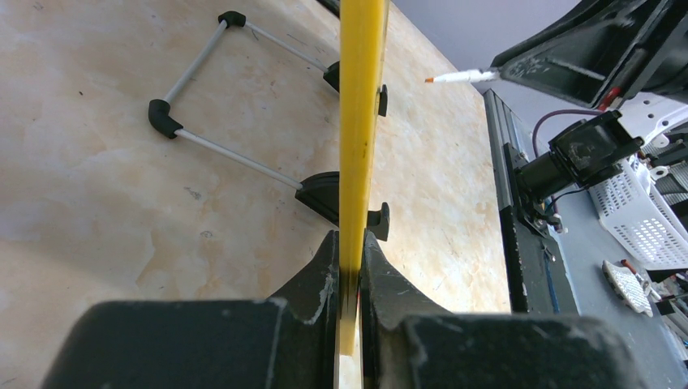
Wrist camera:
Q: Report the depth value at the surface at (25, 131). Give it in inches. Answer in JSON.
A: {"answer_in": 6.3}
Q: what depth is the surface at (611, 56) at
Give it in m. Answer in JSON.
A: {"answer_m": 0.264}
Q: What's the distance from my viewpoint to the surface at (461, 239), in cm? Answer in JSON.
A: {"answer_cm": 36.8}
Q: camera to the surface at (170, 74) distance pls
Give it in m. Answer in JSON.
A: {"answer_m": 0.230}
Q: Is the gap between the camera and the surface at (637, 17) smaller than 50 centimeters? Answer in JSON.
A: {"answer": true}
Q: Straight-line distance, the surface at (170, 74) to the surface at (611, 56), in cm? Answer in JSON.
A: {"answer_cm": 32.1}
